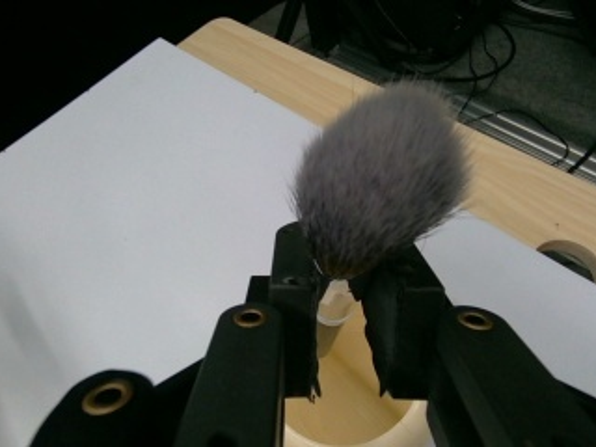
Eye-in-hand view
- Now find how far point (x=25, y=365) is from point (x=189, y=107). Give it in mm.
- 304 mm
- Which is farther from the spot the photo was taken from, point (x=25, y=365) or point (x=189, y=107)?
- point (x=189, y=107)
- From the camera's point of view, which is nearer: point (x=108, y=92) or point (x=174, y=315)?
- point (x=174, y=315)
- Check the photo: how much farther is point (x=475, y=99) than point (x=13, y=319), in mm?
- 895 mm
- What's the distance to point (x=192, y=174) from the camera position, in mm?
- 412 mm
